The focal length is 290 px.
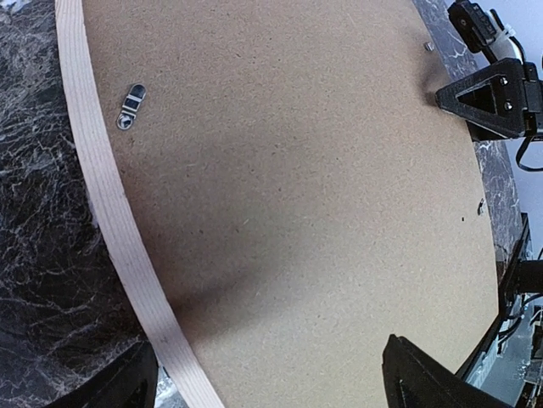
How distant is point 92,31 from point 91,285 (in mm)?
129

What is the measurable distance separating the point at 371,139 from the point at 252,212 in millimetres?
97

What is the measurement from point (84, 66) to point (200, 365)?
0.501 ft

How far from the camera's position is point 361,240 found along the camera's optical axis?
17.0 centimetres

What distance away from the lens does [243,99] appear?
0.481 feet

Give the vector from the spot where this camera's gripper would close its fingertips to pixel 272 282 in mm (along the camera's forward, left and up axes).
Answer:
(52, -2, 15)

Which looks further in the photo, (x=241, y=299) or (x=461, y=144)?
(x=461, y=144)

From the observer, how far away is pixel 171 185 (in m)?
0.129

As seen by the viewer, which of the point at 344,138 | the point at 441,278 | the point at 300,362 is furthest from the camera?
the point at 441,278

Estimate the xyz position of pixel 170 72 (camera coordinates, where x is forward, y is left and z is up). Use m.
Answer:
(0.132, 0.048, 0.067)

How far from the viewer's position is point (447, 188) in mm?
217

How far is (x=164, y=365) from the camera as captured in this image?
4.51 inches

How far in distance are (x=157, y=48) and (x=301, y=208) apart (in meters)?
0.115

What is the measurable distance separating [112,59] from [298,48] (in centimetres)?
11.0

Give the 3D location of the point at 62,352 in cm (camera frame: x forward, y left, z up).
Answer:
(10.6, 9.9, -7.2)

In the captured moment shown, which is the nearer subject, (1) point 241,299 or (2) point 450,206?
(1) point 241,299

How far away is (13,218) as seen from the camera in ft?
0.339

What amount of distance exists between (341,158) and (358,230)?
4.5 cm

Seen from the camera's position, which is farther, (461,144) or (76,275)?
(461,144)

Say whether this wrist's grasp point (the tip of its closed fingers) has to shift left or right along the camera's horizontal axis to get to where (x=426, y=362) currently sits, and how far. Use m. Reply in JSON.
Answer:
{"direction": "right", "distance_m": 0.045}

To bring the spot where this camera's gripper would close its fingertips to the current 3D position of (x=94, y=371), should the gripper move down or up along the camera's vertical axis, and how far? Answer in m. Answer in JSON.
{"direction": "down", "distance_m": 0.029}

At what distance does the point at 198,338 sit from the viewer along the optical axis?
126 mm

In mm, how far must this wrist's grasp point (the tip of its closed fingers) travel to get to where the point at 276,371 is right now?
61

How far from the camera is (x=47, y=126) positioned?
0.115 m

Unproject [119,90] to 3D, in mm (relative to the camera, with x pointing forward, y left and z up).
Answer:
(121, 70, 55)

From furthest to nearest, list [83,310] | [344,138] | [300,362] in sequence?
1. [344,138]
2. [300,362]
3. [83,310]

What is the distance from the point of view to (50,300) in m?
0.108
